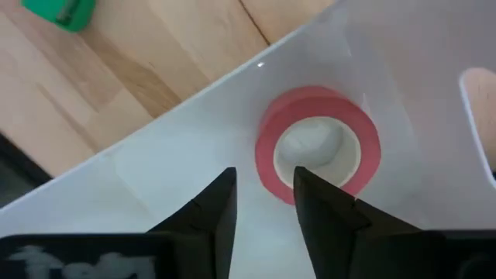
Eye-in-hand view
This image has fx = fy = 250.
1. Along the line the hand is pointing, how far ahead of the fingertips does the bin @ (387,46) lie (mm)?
~42 millimetres
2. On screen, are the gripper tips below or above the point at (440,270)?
above
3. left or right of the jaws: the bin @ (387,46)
right
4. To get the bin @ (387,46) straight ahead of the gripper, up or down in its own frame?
up
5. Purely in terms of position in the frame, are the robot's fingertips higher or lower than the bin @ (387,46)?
lower
